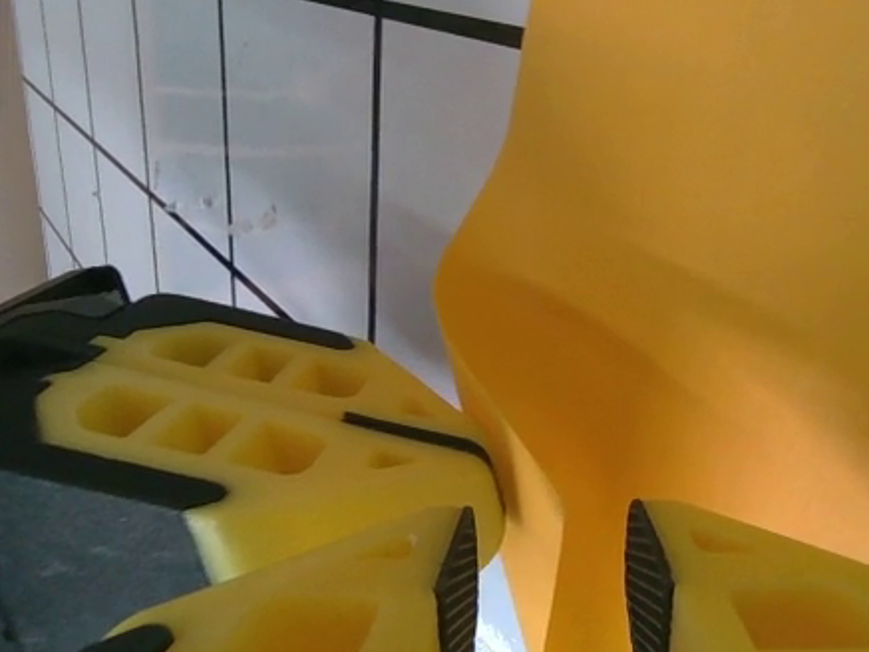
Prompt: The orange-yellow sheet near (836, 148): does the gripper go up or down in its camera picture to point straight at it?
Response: Up, as the camera sees it.

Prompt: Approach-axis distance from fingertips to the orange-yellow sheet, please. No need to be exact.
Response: 1 in more.

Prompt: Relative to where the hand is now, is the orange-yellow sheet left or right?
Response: Confirmed: right.

